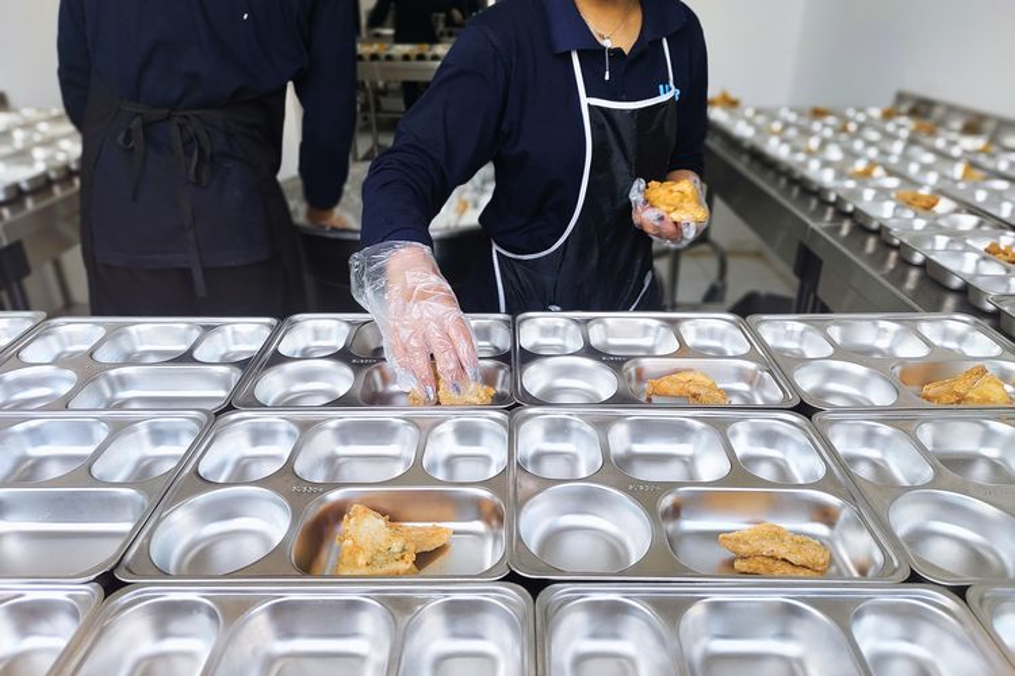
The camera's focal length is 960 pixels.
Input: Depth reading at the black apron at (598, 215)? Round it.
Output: roughly 126 centimetres
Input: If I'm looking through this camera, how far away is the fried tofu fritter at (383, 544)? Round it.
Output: roughly 81 centimetres
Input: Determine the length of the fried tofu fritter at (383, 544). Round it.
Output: roughly 9 centimetres
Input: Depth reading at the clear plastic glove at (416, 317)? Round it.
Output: roughly 95 centimetres
